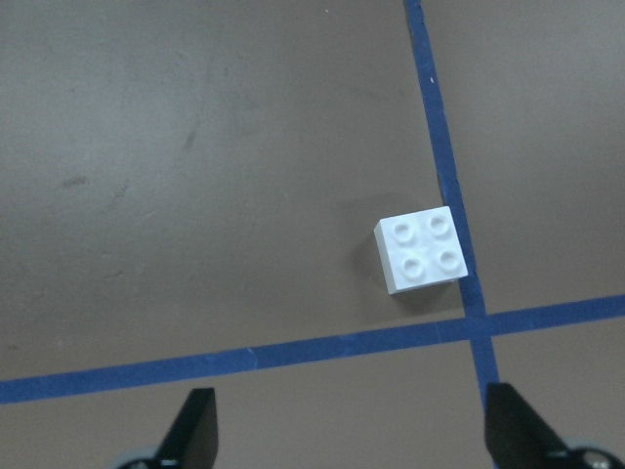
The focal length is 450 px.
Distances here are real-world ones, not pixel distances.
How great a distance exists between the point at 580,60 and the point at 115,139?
0.244m

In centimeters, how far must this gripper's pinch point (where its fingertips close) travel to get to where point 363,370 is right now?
4.3

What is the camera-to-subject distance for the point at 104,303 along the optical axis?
0.206m

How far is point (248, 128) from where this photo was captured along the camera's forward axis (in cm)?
22.7

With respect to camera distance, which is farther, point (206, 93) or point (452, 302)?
point (206, 93)

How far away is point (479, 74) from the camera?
237 mm

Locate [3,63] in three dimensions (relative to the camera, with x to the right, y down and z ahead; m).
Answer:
(-0.161, -0.089, 0.232)

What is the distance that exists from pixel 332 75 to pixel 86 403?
193mm

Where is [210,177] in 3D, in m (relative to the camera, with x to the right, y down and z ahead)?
(-0.051, -0.028, 0.221)

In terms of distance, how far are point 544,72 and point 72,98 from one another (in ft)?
0.799

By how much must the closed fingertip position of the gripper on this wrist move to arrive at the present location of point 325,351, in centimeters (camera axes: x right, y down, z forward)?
(-0.7, -0.5, 4.3)

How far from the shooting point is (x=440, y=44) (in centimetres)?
24.0

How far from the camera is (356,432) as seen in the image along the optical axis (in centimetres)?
19.6

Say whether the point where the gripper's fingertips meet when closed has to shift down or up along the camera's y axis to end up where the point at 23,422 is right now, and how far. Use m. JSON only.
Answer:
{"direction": "down", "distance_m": 0.023}

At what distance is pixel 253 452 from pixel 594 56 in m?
0.261

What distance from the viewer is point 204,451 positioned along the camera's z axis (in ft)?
0.432

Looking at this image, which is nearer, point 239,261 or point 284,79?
point 239,261

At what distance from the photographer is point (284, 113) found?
22.9cm

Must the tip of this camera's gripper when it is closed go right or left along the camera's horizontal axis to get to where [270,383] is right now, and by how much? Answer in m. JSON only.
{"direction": "left", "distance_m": 0.031}

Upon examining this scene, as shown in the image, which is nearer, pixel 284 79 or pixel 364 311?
pixel 364 311

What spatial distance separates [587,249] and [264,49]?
7.45 inches

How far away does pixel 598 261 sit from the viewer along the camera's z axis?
0.216 metres

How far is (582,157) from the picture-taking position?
0.227 metres

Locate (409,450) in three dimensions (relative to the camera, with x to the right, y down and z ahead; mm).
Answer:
(41, 93, 194)

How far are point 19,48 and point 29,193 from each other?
0.267ft
